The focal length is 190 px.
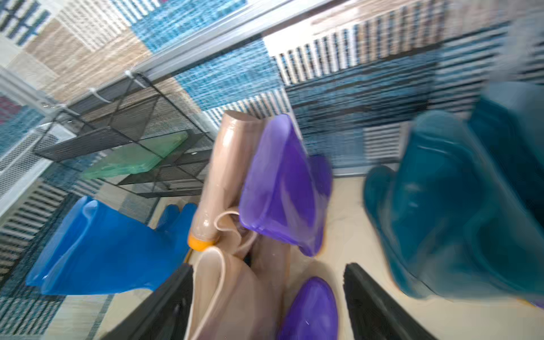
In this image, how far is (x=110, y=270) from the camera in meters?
0.385

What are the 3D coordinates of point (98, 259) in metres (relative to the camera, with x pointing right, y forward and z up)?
(-0.330, 0.369, -0.165)

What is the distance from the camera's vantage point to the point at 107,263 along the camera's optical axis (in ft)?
1.254

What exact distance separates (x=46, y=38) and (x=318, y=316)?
0.695 metres

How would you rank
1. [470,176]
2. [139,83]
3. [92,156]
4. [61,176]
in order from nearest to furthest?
[470,176]
[139,83]
[61,176]
[92,156]

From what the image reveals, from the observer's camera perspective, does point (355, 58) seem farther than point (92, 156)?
No

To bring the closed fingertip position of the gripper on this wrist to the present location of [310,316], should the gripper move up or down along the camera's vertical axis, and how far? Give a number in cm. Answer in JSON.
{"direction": "down", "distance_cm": 19.0}

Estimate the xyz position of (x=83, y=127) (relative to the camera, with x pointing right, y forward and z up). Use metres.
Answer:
(-0.507, 0.521, 0.103)

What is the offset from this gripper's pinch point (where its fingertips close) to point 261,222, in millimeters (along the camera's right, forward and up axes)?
(-9, 127, -8)

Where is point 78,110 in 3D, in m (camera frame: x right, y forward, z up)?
(-0.483, 0.483, 0.136)

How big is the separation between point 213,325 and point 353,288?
0.614ft

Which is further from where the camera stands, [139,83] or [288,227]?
[139,83]

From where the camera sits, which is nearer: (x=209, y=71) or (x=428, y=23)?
(x=428, y=23)

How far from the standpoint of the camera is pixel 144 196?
64.1 centimetres

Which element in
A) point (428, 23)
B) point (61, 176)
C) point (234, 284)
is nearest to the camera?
point (234, 284)

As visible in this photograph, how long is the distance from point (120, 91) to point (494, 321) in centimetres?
74.6

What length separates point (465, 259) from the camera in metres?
0.153

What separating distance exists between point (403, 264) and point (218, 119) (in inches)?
18.12

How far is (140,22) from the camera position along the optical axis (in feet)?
1.049

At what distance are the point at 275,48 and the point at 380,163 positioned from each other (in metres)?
0.370

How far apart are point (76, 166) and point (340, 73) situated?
777 mm

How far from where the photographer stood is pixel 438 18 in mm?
263

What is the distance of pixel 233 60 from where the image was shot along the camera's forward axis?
0.355 metres

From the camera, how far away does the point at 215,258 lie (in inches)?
8.66

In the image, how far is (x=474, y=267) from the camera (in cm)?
14.4

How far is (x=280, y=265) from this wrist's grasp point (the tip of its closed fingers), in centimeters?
35.3

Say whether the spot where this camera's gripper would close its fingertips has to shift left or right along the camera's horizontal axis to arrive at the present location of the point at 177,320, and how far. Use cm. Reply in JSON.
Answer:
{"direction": "left", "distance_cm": 4.0}
